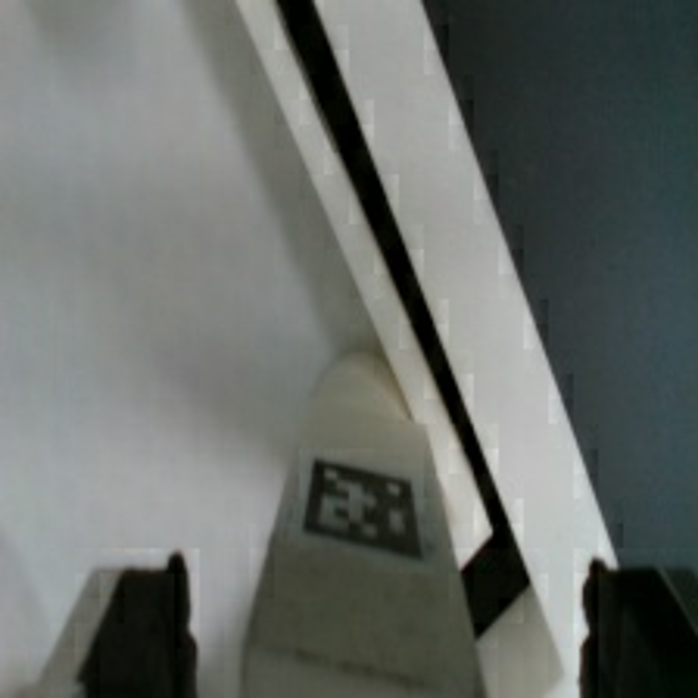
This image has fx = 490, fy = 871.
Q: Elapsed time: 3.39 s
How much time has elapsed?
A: The elapsed time is 3.39 s.
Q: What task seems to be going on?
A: Working at a white panel's edge
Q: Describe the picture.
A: A pale tapered object with a square black-and-white marker sits between dark gripper fingers, next to a white edge with a black stripe and a dark area beyond.
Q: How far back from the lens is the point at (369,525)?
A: about 3.3 inches
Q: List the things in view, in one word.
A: Marker, gripper, board, strip
